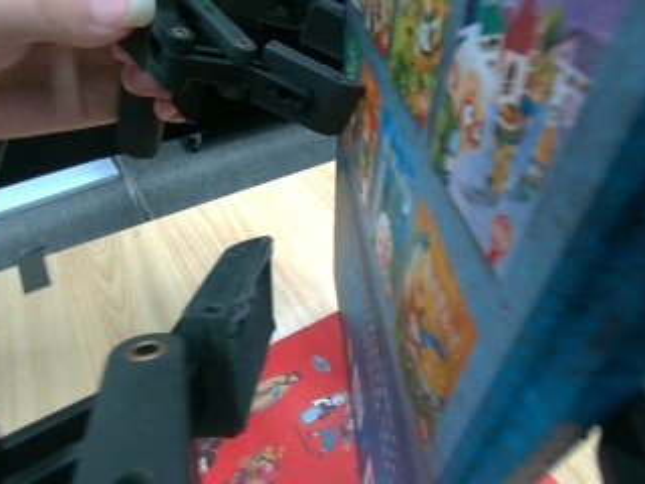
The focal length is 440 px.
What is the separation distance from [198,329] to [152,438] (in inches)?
0.85

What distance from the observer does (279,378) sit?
0.917 ft

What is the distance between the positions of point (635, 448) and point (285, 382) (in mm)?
235

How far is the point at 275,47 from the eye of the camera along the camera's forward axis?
0.529 ft

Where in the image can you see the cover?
[436,251]

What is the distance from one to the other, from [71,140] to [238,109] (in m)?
0.527

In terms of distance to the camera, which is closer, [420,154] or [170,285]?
[420,154]

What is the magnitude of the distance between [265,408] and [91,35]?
210mm

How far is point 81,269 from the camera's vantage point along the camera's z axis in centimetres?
39.2

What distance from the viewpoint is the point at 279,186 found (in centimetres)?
47.7

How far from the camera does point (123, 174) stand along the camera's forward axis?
5.092 ft

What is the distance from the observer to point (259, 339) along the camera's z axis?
0.085 m

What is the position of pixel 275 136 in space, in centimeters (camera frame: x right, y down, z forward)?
(-18.1, -41.0, 170.1)

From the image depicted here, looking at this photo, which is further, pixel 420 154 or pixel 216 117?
pixel 216 117

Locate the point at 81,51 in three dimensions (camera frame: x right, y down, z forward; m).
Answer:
(-0.121, -0.096, 0.224)

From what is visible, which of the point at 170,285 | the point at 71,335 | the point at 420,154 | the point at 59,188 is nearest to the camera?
the point at 420,154

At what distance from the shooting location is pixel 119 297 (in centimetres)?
37.0

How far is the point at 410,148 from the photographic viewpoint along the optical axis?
0.380 feet
